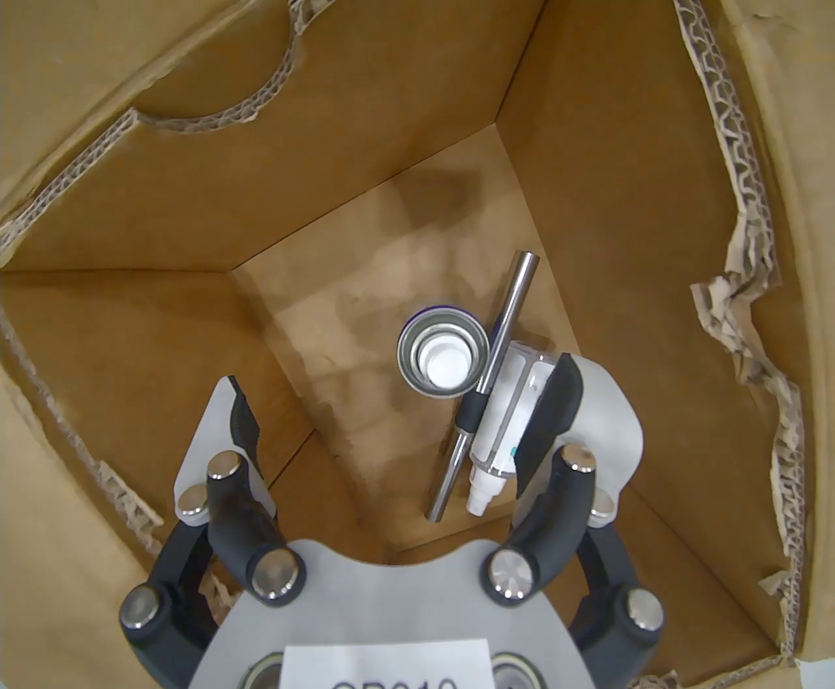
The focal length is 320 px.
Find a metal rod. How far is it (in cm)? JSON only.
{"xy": [526, 261], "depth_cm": 21.4}
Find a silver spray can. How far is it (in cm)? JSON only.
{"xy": [441, 345], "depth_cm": 14.2}
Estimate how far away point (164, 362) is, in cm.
16.2
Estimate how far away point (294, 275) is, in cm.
24.0
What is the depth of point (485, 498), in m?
0.24
